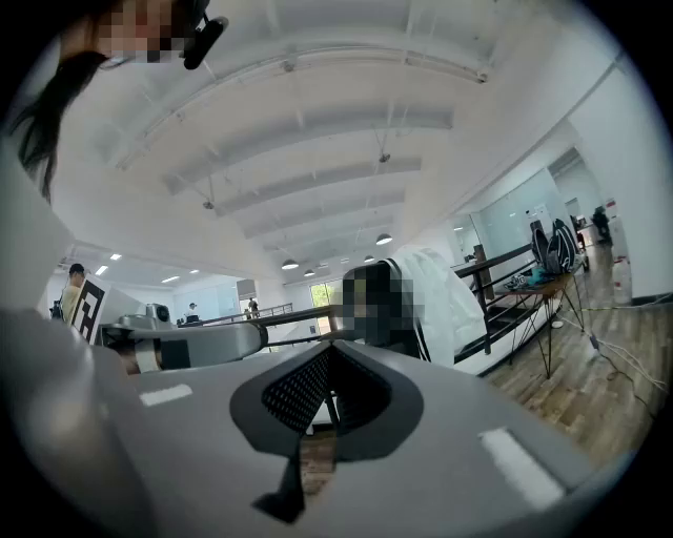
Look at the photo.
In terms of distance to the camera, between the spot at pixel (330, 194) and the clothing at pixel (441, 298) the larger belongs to the spot at pixel (330, 194).
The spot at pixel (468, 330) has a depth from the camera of 0.33 metres.
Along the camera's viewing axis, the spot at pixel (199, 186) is 2.32 metres out.
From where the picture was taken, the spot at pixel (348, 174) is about 3.29 metres away.
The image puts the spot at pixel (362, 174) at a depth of 3.38 metres.
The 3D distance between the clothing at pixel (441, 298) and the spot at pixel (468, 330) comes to 0.14 metres.
